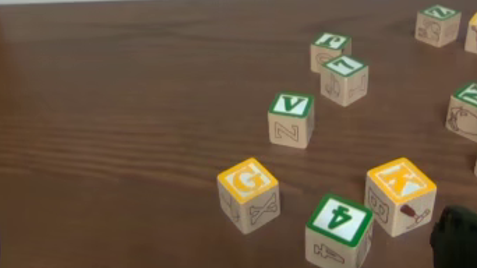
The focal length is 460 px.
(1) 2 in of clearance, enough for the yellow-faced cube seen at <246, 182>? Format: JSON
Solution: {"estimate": true}
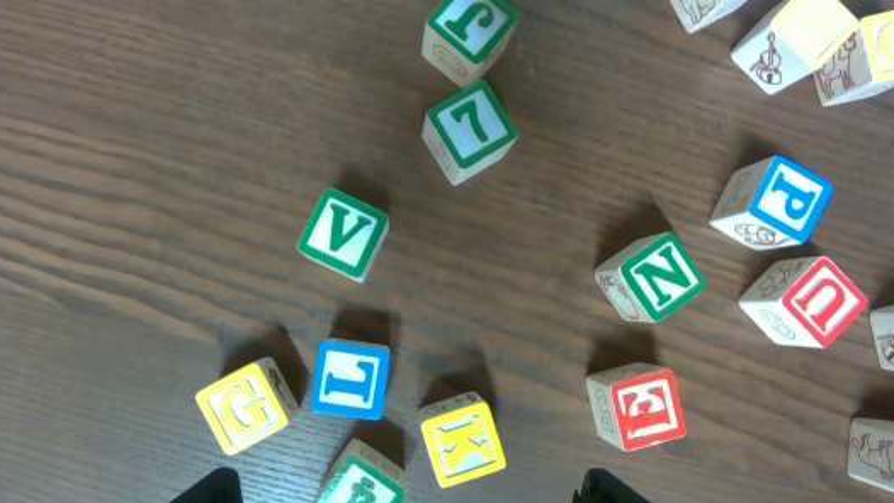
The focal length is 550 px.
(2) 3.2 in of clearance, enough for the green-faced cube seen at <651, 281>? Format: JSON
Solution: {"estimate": true}
